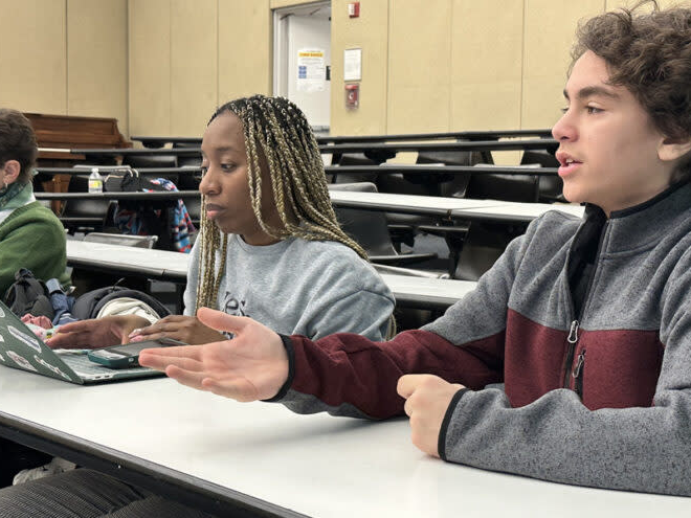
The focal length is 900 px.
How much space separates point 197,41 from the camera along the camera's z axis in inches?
433

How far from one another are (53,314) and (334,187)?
6.28 ft

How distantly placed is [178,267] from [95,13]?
10.2 meters

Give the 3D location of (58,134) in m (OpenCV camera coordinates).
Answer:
(-3.37, -1.46, 10.56)

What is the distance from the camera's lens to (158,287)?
2.97 meters

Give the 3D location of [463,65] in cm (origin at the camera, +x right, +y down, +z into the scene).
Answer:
(109, -179, 833)

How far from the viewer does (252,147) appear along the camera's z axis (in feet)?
5.41

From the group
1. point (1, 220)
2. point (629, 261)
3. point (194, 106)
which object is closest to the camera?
point (629, 261)

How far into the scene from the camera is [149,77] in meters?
11.8

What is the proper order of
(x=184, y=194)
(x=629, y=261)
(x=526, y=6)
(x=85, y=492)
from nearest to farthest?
(x=629, y=261)
(x=85, y=492)
(x=184, y=194)
(x=526, y=6)

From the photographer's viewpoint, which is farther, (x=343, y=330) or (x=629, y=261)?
(x=343, y=330)

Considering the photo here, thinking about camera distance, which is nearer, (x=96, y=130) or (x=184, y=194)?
(x=184, y=194)

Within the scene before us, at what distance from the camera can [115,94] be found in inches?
472

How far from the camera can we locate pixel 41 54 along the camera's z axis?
1136cm

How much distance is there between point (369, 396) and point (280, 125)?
0.74 metres

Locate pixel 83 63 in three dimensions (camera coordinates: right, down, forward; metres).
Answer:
(-3.42, -2.55, 11.76)

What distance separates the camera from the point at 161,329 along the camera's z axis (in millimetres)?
1430

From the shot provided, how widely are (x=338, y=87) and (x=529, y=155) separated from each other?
12.8 feet

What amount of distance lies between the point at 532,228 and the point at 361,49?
27.0 ft

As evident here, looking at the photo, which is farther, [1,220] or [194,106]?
[194,106]

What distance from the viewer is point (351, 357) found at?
113 cm

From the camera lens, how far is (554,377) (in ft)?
3.67

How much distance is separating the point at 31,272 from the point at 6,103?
9.62 metres
